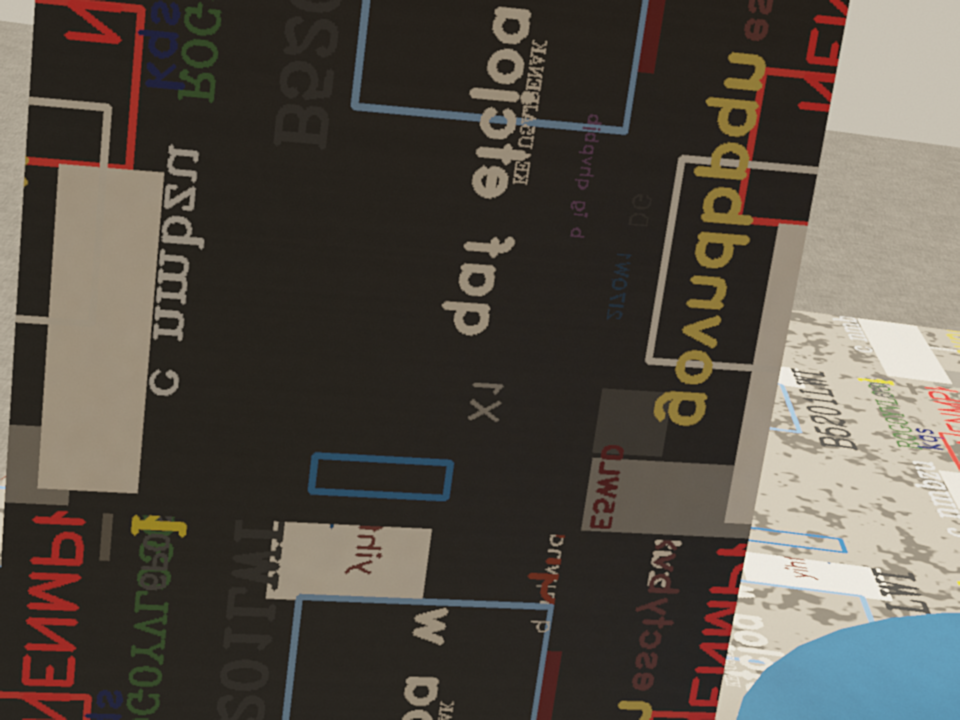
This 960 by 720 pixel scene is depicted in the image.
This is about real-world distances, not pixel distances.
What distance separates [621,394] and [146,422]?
11.4 centimetres

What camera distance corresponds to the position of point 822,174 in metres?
4.60

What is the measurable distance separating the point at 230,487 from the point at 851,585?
331mm

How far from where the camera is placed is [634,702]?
1.734 feet

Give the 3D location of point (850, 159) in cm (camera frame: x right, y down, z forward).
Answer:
(87.0, -47.1, 480.1)

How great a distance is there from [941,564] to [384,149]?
1.284 ft

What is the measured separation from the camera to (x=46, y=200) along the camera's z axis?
0.46 meters

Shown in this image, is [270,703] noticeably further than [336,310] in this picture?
Yes

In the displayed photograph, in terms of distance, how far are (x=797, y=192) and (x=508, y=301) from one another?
0.07 m

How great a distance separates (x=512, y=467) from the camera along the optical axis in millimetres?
500

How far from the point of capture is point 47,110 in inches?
17.75

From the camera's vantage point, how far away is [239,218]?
46.7cm

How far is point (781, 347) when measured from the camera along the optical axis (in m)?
0.50

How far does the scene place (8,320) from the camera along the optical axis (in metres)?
2.94

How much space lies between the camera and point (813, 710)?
24.55 inches

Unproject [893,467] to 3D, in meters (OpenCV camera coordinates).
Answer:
(0.177, 0.046, 0.876)

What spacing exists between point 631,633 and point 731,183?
0.12 m

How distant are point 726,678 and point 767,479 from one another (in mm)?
189

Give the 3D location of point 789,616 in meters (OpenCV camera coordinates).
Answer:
(0.109, 0.090, 0.717)

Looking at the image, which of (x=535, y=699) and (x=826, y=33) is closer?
(x=826, y=33)

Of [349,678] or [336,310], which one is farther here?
[349,678]
